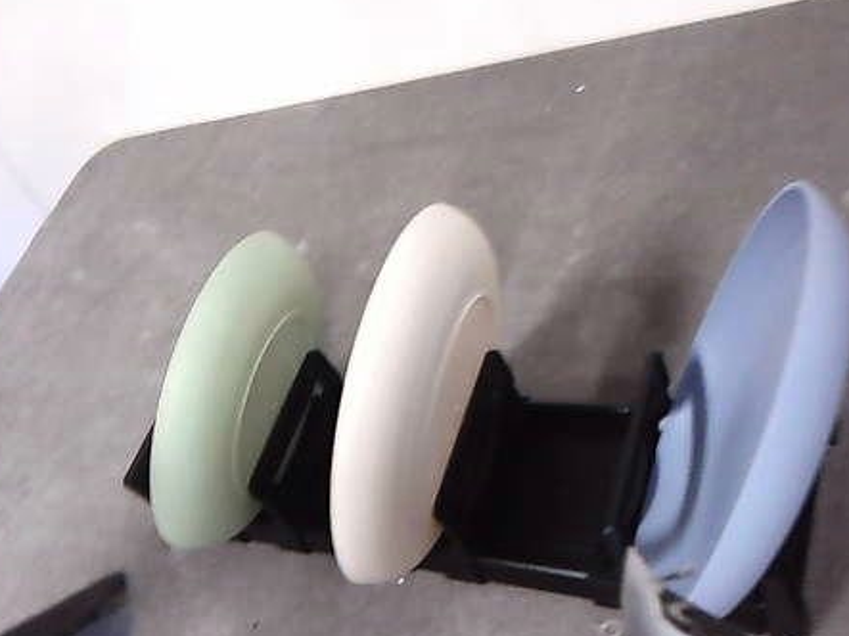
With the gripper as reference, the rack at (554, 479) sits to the right.
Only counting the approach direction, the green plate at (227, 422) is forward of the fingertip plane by 31.6 centimeters.
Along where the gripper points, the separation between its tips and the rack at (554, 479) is 33.5 centimeters.
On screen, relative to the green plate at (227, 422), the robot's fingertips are lower.
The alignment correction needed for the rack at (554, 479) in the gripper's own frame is 9.8 centimeters to the right and 13.3 centimeters down.
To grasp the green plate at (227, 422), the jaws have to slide left.
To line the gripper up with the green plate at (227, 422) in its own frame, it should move 8.4 centimeters to the left and 9.0 centimeters down.
